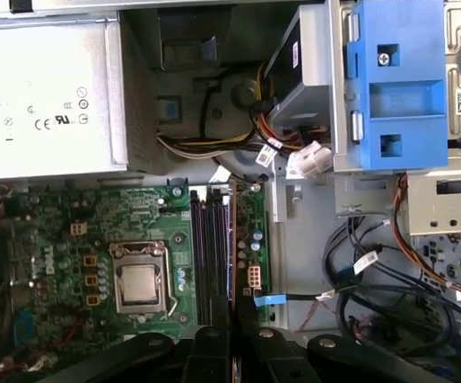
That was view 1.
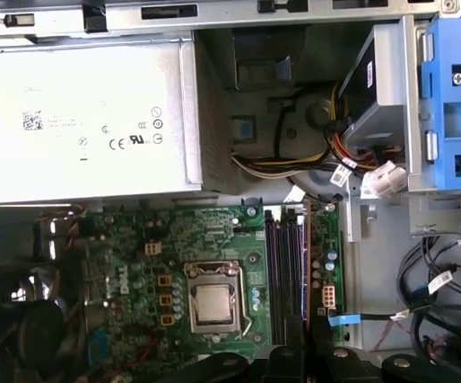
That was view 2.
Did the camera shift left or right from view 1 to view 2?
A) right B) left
B) left
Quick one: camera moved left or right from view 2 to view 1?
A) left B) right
B) right
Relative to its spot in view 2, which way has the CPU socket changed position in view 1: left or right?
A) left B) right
A) left
